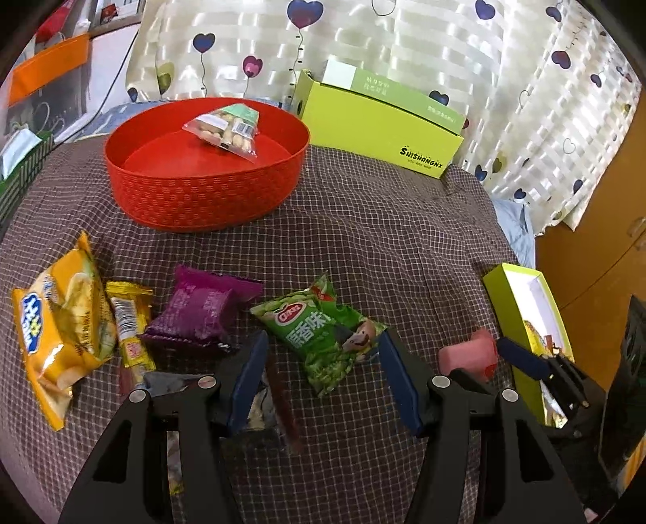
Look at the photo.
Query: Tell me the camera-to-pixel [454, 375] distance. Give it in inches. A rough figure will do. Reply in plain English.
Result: About 5 inches from the camera.
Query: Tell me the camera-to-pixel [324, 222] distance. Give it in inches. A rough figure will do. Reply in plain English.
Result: About 9 inches from the camera.
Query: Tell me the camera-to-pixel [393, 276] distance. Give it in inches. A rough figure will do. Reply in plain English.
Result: About 9 inches from the camera.
